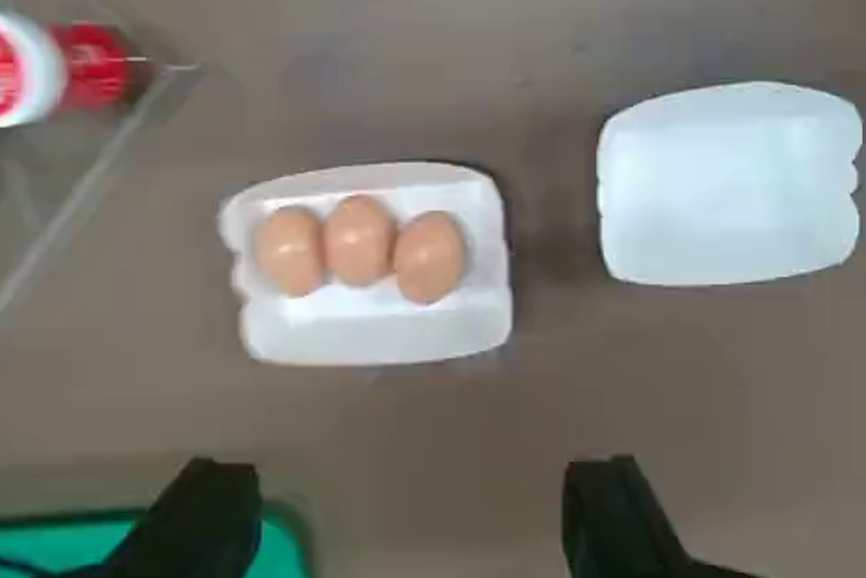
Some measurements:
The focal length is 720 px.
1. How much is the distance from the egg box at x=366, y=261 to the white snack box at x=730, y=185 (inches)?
~8.9 in.
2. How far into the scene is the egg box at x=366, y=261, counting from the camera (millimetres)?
~435 mm.
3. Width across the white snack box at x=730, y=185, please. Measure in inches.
~6.1 in.
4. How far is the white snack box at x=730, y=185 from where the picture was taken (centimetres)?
~43.6 cm.
